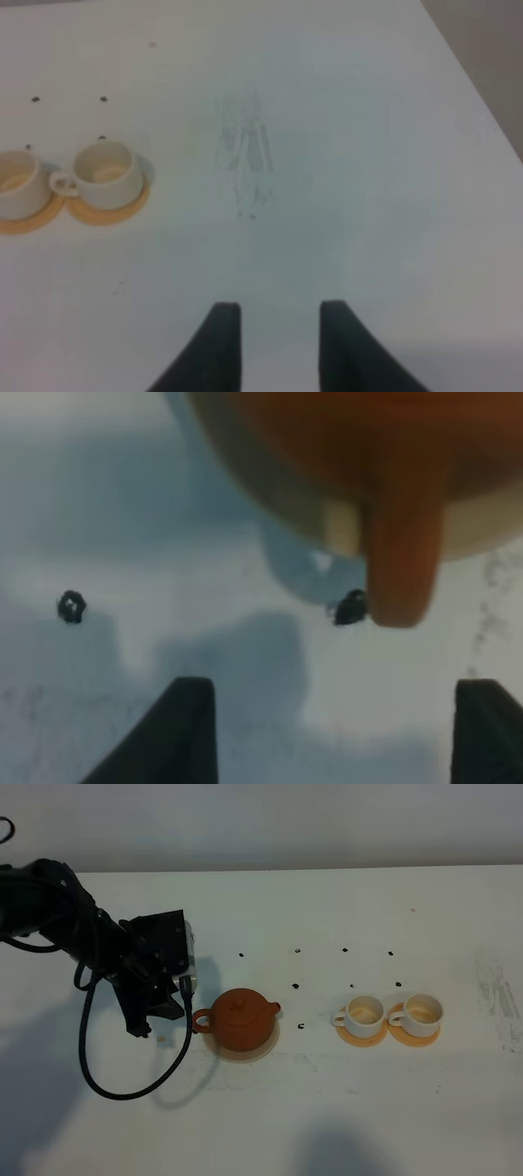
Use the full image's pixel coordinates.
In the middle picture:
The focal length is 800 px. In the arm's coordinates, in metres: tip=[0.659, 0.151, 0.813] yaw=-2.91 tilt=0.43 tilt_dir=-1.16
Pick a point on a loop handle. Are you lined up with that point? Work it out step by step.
Loop handle: pixel (403, 550)
Where the gripper would land: (354, 646)
Gap right in the image ≈ 0.011 m
Gap up in the image ≈ 0.024 m
Image right, in the arm's axes = (cos(yaw), sin(yaw)) = (cos(-2.91), sin(-2.91)) = (-0.973, -0.230)
Image up, in the arm's axes = (-sin(yaw), cos(yaw)) = (0.230, -0.973)
Move = gap right × image right + gap up × image up = 0.011 × (-0.973, -0.230) + 0.024 × (0.230, -0.973) = (-0.005, -0.026) m
Goal = tip + move = (0.659, 0.151) + (-0.005, -0.026) = (0.654, 0.125) m
Length of the move = √((-0.005)² + (-0.026)²) = 0.026 m
Lined up (within 0.02 m)? 0.026 ≥ 0.02, so no
